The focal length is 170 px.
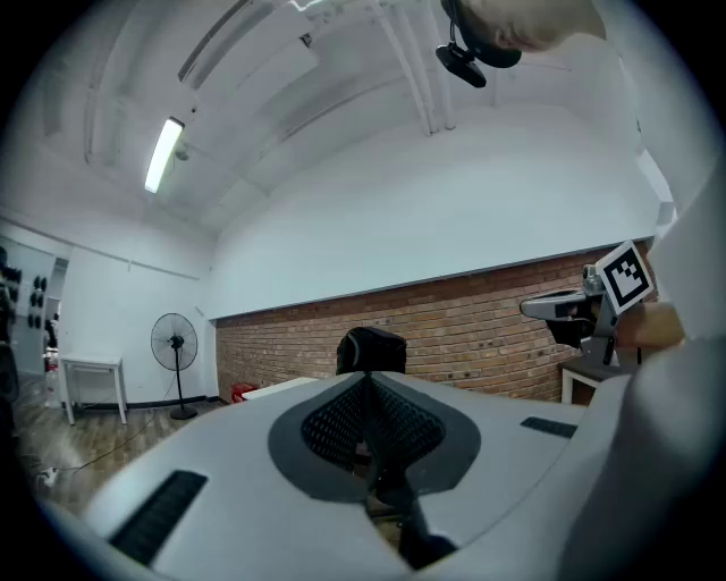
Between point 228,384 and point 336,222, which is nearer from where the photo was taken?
point 336,222

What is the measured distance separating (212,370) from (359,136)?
3.939 m

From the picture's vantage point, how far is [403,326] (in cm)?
116.5

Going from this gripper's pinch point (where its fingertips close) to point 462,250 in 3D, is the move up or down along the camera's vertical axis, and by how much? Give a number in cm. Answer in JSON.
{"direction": "up", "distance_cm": 29.8}

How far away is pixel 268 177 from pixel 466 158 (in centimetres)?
227.8

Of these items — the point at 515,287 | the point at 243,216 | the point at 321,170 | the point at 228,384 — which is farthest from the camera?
the point at 243,216

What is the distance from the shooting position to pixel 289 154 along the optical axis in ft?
5.332

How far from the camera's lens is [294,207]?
1754mm

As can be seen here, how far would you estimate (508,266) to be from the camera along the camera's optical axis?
0.870 meters

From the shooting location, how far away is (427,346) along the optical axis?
1071mm

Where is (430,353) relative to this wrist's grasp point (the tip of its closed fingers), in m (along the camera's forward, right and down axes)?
(0.943, 0.428, 0.372)

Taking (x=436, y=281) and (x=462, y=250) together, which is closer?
(x=462, y=250)

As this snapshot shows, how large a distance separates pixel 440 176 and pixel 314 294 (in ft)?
4.509

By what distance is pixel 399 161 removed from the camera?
1.304m

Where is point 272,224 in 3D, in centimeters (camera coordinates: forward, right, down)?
(186.8, -111.3, -79.3)

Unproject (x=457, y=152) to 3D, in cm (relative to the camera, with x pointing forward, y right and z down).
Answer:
(110.3, 77.8, -114.4)

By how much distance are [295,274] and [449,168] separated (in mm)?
1590

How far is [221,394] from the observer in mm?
2022

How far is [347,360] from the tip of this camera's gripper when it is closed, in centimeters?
68.2

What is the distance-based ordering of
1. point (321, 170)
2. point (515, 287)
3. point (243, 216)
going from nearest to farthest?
1. point (515, 287)
2. point (321, 170)
3. point (243, 216)

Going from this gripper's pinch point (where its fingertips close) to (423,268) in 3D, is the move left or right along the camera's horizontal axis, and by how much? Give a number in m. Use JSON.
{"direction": "right", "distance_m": 0.369}

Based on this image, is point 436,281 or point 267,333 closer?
point 436,281

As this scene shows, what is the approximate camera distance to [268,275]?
168.6cm

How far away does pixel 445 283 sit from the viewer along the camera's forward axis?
110.5 cm

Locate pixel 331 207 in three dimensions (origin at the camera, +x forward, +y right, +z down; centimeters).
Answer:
(149.9, -30.5, -77.0)

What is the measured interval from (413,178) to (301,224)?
114.4cm

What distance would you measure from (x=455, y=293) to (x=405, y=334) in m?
0.438
